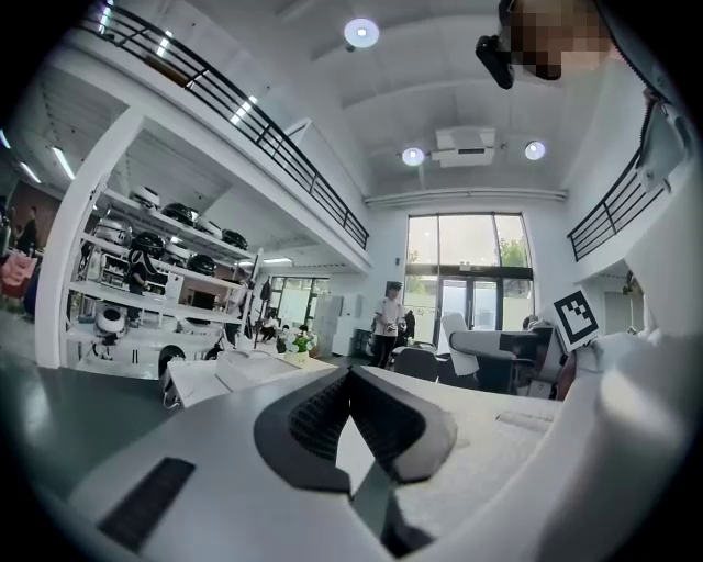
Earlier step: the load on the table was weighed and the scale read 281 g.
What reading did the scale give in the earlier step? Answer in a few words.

281 g

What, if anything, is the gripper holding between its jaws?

nothing

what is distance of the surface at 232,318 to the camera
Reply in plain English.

The surface at 232,318 sits about 1.75 m away.

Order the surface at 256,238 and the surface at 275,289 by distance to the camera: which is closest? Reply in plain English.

Pretty sure it's the surface at 256,238.

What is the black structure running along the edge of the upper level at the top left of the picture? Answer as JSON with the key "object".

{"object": "railing"}

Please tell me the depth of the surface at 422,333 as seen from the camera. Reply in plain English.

Roughly 4.15 m from the viewpoint.

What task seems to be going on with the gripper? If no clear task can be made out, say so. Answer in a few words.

no clear task visible

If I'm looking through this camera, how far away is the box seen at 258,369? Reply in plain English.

Looks like 0.45 m.

